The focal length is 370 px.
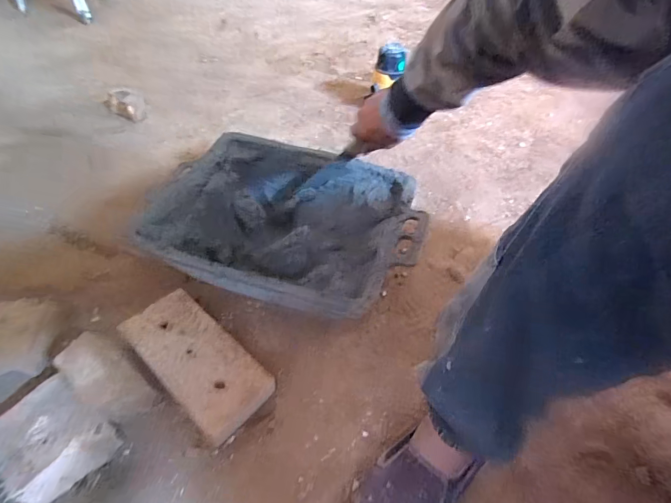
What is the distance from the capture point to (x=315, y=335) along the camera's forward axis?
61.5 centimetres

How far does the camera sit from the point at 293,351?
59.4cm

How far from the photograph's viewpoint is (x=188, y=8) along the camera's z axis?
191.0cm

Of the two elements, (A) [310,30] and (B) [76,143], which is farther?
(A) [310,30]

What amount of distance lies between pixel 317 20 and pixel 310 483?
1.952 meters

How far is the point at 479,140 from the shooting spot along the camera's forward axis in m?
1.072

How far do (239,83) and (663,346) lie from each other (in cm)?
134.7

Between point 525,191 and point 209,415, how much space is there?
848 mm

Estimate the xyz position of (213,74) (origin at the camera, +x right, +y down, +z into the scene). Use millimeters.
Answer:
(-443, -643, 1329)

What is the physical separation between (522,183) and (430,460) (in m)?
0.754

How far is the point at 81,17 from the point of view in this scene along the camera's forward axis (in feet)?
5.494

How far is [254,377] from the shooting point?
51.9 cm

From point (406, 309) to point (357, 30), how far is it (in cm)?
155.0

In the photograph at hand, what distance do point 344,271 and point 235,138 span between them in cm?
41.8

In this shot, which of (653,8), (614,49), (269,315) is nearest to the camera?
(653,8)

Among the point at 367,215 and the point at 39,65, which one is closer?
the point at 367,215

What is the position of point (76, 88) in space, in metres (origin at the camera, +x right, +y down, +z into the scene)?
(-0.820, -0.516, 1.161)

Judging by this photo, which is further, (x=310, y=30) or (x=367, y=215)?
(x=310, y=30)

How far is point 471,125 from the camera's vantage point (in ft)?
3.673

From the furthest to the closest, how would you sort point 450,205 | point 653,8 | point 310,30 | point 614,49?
point 310,30 → point 450,205 → point 614,49 → point 653,8

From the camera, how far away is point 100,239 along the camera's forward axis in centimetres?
75.7

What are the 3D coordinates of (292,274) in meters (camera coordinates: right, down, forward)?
(-0.068, 0.037, 0.585)

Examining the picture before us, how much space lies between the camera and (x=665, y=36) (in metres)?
0.206
